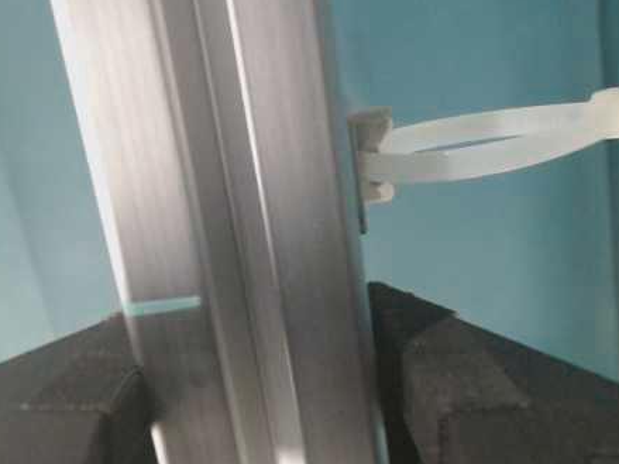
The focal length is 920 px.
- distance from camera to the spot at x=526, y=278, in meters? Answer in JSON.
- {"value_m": 0.505}
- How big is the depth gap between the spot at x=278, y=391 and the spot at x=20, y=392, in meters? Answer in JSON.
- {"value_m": 0.025}
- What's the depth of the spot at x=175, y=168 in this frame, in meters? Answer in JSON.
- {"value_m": 0.110}
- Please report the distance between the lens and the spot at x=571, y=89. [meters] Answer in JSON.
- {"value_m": 0.487}
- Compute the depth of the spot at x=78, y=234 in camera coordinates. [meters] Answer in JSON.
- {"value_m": 0.517}
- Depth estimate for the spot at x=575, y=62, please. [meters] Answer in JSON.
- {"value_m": 0.483}
